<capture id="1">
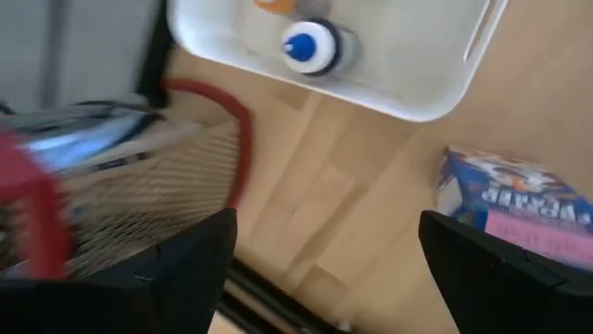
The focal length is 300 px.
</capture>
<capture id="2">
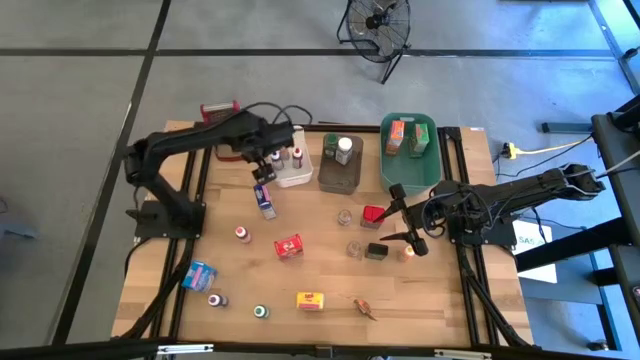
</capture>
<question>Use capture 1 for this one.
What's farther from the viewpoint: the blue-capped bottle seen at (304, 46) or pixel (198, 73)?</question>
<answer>pixel (198, 73)</answer>
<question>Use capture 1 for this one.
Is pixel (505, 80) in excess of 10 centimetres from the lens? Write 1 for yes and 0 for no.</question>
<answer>1</answer>
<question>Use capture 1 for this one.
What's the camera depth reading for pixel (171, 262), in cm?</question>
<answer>about 6.7 centimetres</answer>
